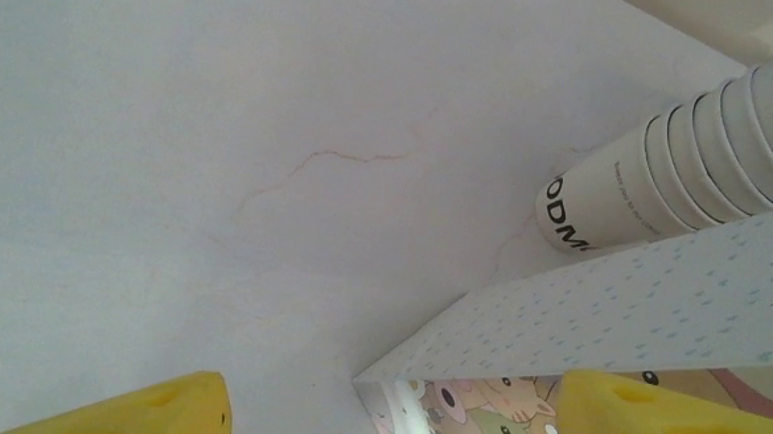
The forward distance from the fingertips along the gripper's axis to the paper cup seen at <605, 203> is 25.6 cm.
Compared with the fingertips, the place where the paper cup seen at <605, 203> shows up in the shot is higher.
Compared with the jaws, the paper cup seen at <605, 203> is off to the right.
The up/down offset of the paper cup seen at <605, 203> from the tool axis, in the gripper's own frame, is 8.4 cm down.
